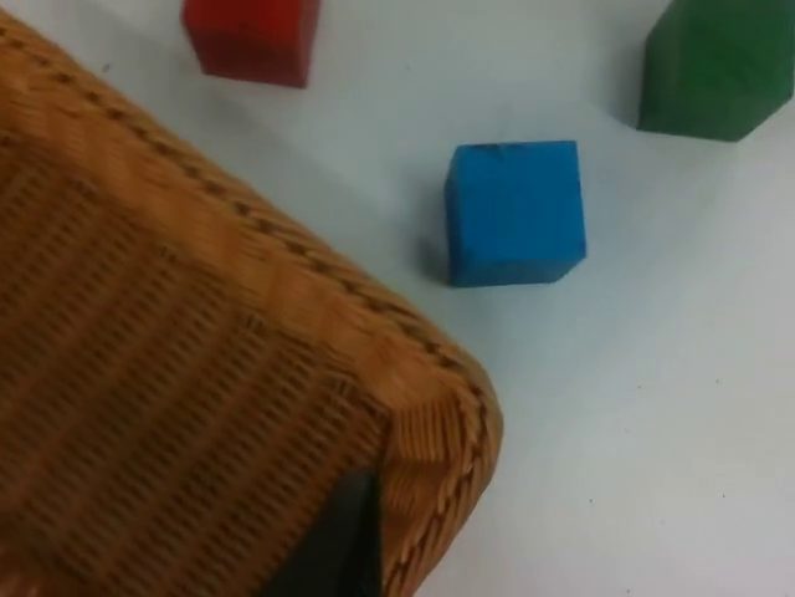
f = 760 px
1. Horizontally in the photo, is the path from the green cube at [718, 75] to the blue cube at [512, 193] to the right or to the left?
Left
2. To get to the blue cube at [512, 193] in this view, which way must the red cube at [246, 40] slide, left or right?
Right
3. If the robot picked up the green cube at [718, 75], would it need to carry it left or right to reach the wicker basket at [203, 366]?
Left
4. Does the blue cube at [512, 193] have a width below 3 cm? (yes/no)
No
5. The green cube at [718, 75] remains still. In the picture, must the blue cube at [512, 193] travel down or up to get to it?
Up
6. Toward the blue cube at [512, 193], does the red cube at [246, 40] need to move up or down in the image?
Down
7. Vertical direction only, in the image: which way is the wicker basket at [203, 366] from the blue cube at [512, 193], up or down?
Down
